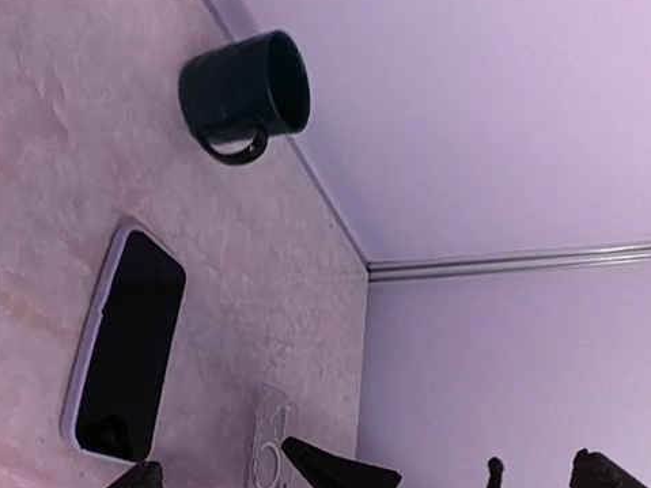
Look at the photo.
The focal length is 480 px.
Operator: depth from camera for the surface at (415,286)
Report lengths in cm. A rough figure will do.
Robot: 93 cm.
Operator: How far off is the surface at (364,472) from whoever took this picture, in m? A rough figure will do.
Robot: 0.29 m.
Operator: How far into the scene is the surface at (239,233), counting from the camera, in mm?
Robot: 462 mm.
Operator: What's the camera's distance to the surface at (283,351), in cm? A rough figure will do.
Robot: 53 cm.
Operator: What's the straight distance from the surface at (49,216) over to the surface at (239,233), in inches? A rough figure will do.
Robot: 9 in.
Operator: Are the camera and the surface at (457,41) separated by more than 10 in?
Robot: Yes.
